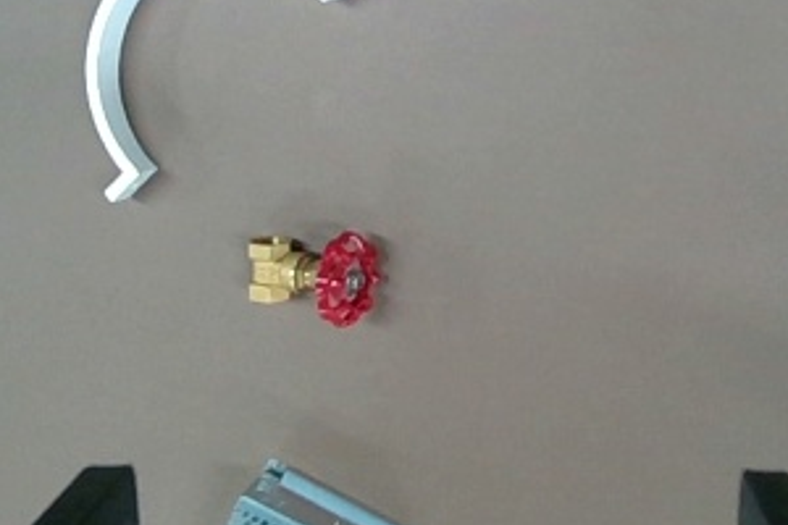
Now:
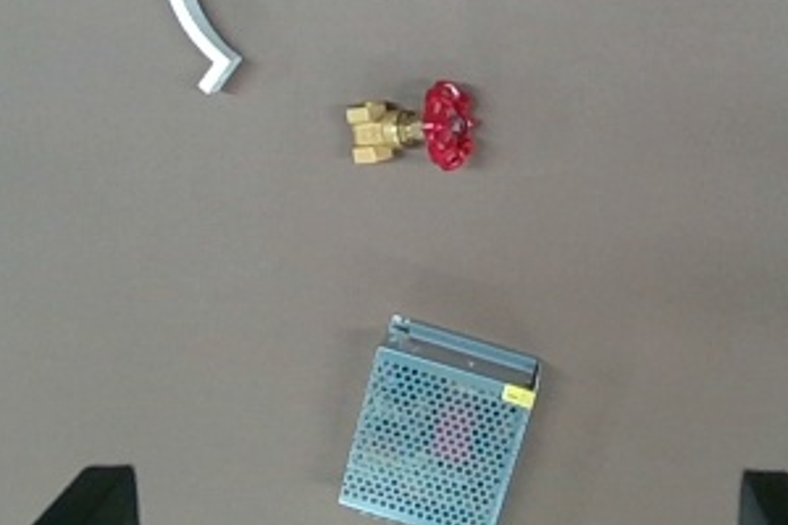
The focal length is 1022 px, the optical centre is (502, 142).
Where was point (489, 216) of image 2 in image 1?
[382, 376]
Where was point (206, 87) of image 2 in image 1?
[111, 195]
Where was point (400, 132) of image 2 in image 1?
[298, 277]
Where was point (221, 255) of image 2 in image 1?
[106, 365]
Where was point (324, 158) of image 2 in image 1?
[221, 287]
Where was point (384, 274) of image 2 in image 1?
[266, 415]
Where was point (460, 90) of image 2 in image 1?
[368, 244]
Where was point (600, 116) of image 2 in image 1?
[510, 294]
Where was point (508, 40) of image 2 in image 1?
[427, 199]
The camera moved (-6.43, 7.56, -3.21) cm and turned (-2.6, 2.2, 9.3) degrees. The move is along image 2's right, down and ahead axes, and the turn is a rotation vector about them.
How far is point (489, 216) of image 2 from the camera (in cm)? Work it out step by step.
In image 1: (382, 376)
Lens distortion: small
With the camera's turn undone = (382, 376) rotated by (2.6, -2.2, -9.3) degrees = (379, 348)
Shift in y = 348 − 216 = 132 px
Pixels from centre = 348 − 142 = 206 px
Depth = (focal length × move down − pixels from centre × move ahead) / shift = (1022 × 7.56 − 206 × (-3.21)) / 132 = (7726.32 − (-661.26)) / 132 = 8387.58 / 132 = 63.5 cm
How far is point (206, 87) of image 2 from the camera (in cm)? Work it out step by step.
In image 1: (111, 195)
Lens distortion: small
With the camera's turn undone = (111, 195) rotated by (2.6, -2.2, -9.3) degrees = (77, 216)
Shift in x = 77 − 206 = -129 px
Pixels from centre = 77 − 502 = -425 px
Depth = (focal length × move right − pixels from centre × move ahead) / shift = (1022 × (-6.43) − (-425) × (-3.21)) / (-129) = (-6571.46 − 1364.25) / (-129) = -7935.71 / (-129) = 61.5 cm
